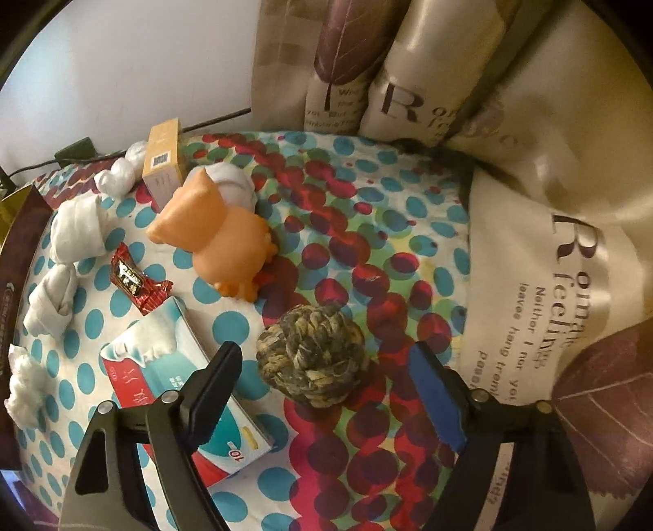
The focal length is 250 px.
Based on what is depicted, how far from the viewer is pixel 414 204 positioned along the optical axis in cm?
22.2

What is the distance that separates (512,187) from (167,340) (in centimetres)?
31.0

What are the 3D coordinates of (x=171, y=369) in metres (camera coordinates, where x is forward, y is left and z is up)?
(0.113, 0.085, -0.050)

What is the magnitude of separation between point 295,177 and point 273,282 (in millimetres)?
107

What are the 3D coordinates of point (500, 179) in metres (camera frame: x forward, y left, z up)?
(0.205, -0.187, 0.105)

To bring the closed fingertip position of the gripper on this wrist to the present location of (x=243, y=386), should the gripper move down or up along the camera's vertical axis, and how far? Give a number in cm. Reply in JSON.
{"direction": "down", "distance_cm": 2.8}

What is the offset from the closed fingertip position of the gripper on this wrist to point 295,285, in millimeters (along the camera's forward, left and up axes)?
(37, 21, 32)

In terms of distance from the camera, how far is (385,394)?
14.3 cm

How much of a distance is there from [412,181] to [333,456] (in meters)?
0.253

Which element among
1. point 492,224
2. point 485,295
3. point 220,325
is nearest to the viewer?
point 220,325

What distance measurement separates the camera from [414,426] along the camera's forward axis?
0.135 metres

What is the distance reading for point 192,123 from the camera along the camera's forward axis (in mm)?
225

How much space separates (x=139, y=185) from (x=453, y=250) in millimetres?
309

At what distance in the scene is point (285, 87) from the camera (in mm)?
196

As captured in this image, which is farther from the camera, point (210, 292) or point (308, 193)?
point (308, 193)

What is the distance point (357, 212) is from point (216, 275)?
12.7 centimetres

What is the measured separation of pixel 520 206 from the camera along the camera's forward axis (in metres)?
0.167

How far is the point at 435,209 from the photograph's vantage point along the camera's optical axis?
0.729ft

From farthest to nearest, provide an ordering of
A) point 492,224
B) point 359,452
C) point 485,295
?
point 492,224
point 485,295
point 359,452

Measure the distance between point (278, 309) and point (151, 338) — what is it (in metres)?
0.083

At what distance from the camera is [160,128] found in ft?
0.539

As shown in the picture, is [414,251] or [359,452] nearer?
[359,452]

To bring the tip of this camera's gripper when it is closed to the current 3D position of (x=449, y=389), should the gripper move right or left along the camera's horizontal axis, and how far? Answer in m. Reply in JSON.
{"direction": "right", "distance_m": 0.040}

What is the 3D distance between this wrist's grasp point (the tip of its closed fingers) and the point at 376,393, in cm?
4.8

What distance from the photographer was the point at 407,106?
16.8 centimetres

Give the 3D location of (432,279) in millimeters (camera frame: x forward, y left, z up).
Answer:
(183, -83, -1)

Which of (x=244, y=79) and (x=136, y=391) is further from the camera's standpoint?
(x=244, y=79)
